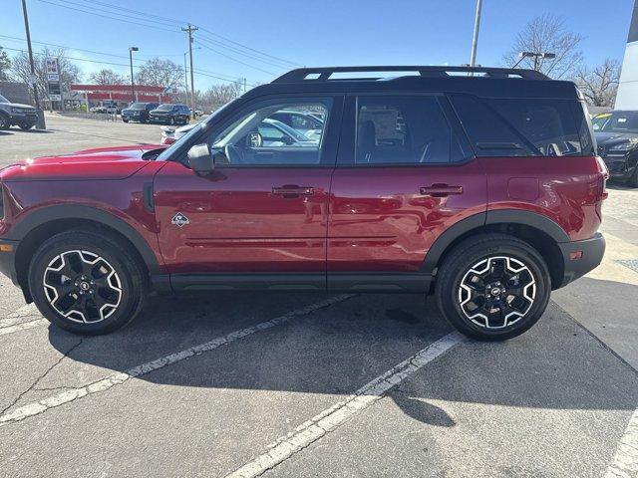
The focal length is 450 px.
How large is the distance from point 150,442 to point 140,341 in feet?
3.73

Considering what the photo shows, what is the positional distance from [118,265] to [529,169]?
294 centimetres

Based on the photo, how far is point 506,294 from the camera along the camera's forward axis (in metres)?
3.24

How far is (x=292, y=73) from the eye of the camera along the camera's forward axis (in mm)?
3221

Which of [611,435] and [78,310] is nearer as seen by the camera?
[611,435]

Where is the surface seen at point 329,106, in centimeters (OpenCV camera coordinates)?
(7, -94, 314)

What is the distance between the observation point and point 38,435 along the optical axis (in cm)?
231

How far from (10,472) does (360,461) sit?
1.64 m

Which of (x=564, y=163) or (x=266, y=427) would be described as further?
(x=564, y=163)

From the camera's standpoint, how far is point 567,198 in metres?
3.10

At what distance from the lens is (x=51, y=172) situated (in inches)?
121

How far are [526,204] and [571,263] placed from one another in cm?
59

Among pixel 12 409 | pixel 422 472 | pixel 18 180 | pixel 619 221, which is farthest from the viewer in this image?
pixel 619 221

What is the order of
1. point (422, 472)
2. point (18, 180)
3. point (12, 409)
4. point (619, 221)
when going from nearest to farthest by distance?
point (422, 472), point (12, 409), point (18, 180), point (619, 221)

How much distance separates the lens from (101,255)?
3115 mm

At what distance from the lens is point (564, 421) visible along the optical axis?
2.49 metres

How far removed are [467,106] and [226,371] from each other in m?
2.45

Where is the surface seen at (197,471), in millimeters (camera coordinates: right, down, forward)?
(-572, 1099, 2104)

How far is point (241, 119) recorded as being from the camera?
3.12 meters

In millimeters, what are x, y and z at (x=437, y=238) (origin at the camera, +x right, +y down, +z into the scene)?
(830, -4, 3129)

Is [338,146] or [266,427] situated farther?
[338,146]

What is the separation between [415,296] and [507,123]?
1768 mm

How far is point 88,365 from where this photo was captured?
2.96 m
